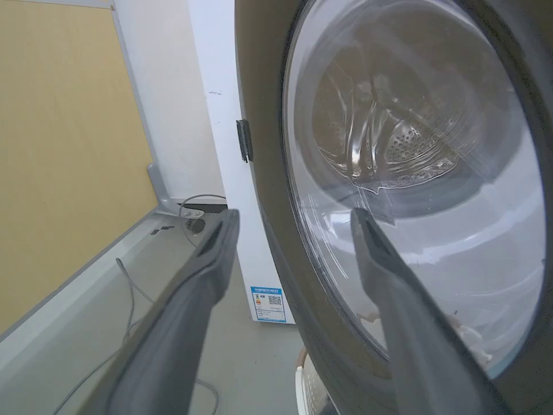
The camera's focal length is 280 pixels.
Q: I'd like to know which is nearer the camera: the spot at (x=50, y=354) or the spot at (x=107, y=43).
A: The spot at (x=50, y=354)
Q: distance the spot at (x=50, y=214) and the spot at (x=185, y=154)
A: Around 18.4 inches
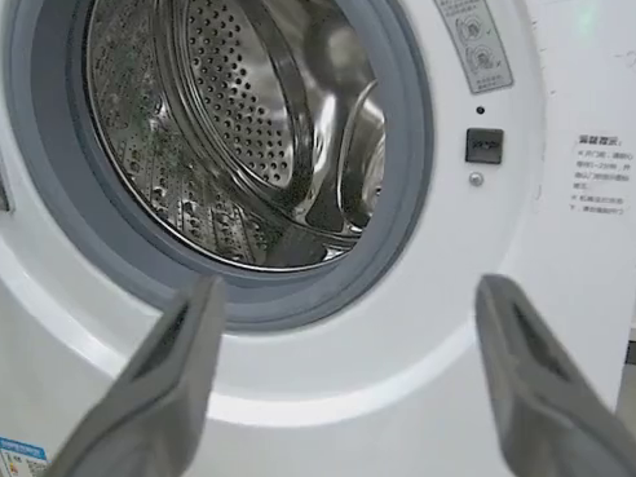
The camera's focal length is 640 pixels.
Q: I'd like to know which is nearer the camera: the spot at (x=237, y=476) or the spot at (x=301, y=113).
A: The spot at (x=237, y=476)
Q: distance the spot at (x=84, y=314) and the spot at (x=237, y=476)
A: Around 7.9 inches
